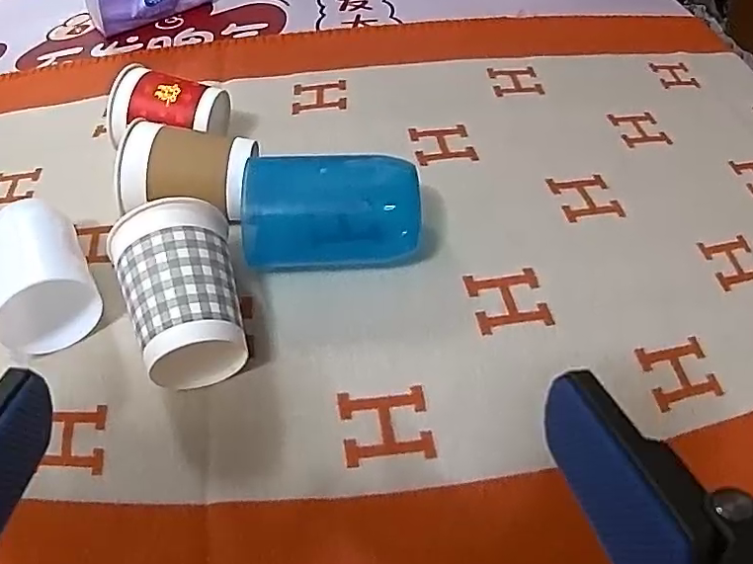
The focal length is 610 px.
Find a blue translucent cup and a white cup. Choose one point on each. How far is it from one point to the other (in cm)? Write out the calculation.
Blue translucent cup: at (332, 208), depth ≈ 33.9 cm
White cup: at (46, 302), depth ≈ 31.7 cm
Offset across the image ≈ 17.0 cm
Depth offset = 33.9 - 31.7 = 2.2 cm
Distance = √(offset across the image² + depth offset²) = √(17.0² + 2.2²) = 17.1 cm
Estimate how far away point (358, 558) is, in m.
0.240
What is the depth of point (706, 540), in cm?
6.2
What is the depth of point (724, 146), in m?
0.413
